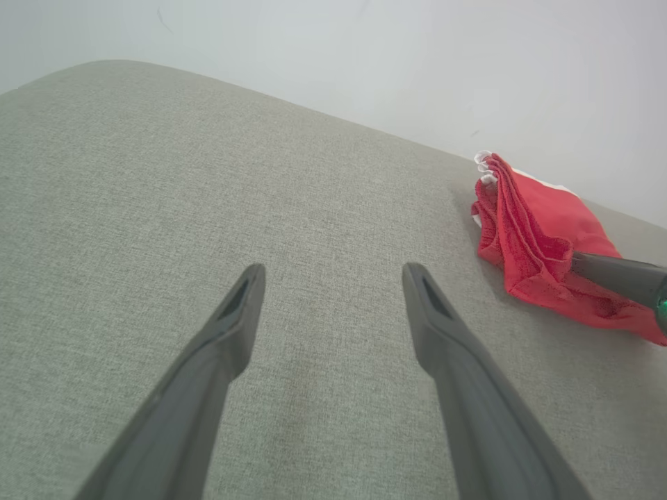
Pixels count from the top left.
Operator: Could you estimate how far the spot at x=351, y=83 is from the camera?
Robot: I'd say 612 mm.
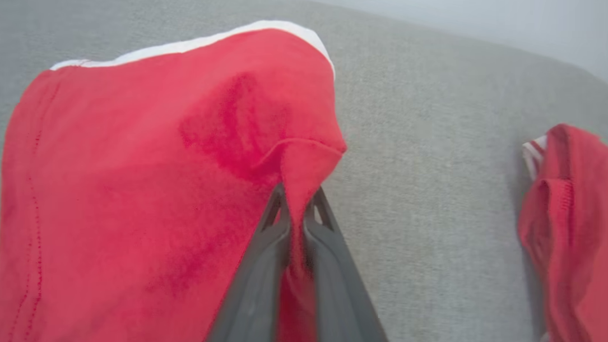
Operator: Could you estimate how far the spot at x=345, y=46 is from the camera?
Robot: I'd say 235 mm.
